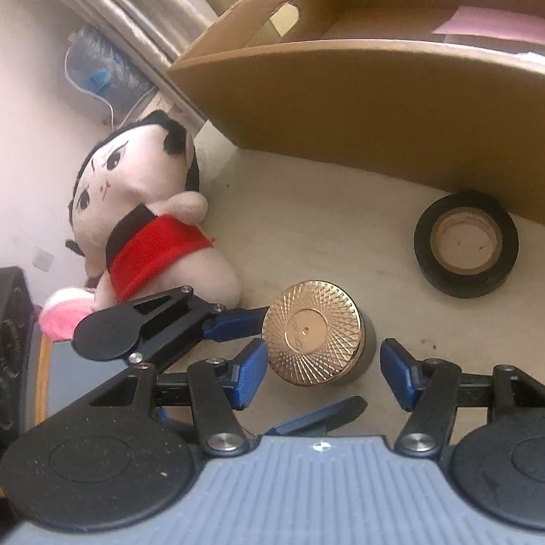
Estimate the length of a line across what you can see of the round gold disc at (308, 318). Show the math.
Actual size ≈ 5.6 cm
Opposite edges: (300, 283), (325, 382)
Size in pixels = √((325 − 300)² + (382 − 283)²) = 102 px
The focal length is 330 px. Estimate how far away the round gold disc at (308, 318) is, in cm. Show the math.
Distance from the camera = focal length × actual size ÷ size in pixels = 330 × 5.6 ÷ 102 = 18.1 cm
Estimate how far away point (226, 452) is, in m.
0.055
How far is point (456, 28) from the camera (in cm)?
23.8
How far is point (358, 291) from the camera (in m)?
0.219
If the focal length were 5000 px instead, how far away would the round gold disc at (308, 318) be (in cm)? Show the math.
Distance from the camera = focal length × actual size ÷ size in pixels = 5000 × 5.6 ÷ 102 = 274.5 cm
